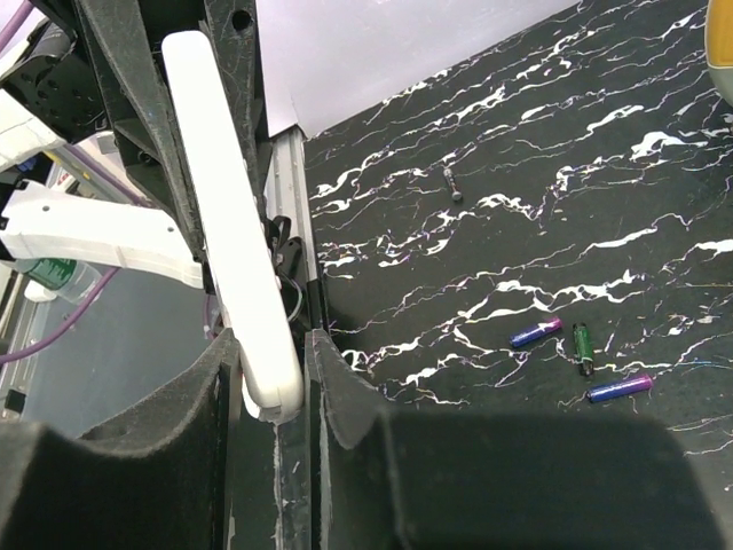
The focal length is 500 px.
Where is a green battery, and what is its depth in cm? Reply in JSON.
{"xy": [580, 331], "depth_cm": 40.4}
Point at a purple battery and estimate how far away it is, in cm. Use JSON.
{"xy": [533, 332], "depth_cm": 42.5}
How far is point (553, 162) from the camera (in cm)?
51.0
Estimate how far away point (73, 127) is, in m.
0.324
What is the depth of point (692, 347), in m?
0.368
